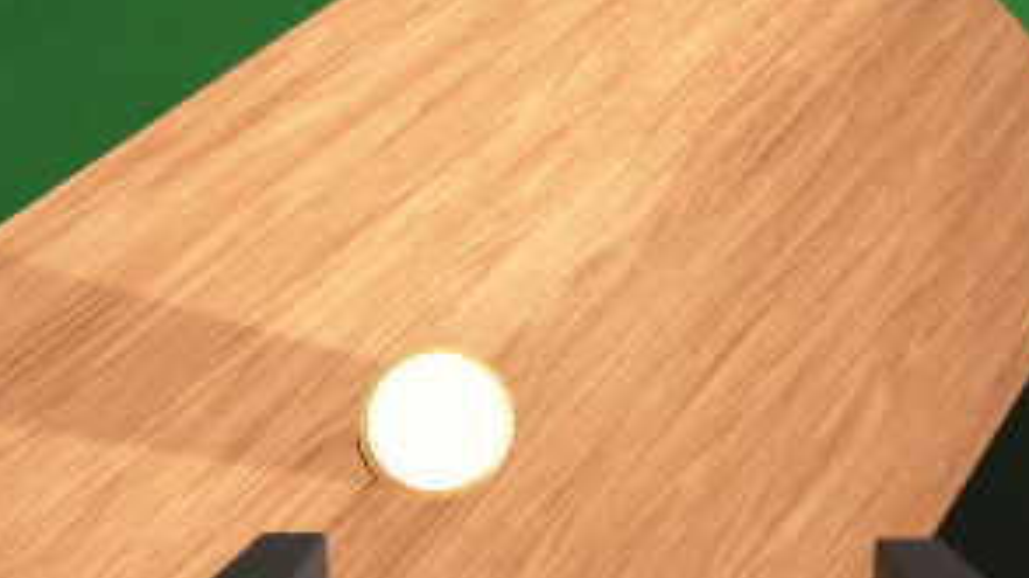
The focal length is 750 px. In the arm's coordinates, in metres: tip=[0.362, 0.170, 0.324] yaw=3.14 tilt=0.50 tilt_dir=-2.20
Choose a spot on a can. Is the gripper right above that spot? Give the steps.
Can: pixel (435, 422)
Spot straight below the gripper: (418, 493)
Gap right in the image: about -0.005 m, ignoring height (the point only appears right of the landing spot because of the viewpoint)
Gap up in the image: about 0.033 m
Image right, in the arm's axes = (cos(yaw), sin(yaw)) = (cos(3.14), sin(3.14)) = (-1.000, 0.002)
Image up, in the arm's axes = (-sin(yaw), cos(yaw)) = (-0.002, -1.000)
Move = gap right * image right + gap up * image up = -0.005 * (-1.000, 0.002) + 0.033 * (-0.002, -1.000) = (0.005, -0.033) m
Target = tip + move = (0.362, 0.170) + (0.005, -0.033) = (0.367, 0.137) m
Distance to move = sqrt(0.005^2 + (-0.033)^2) = 0.033 m
Lined up (within 0.02 m)? 0.033 >= 0.02, so no
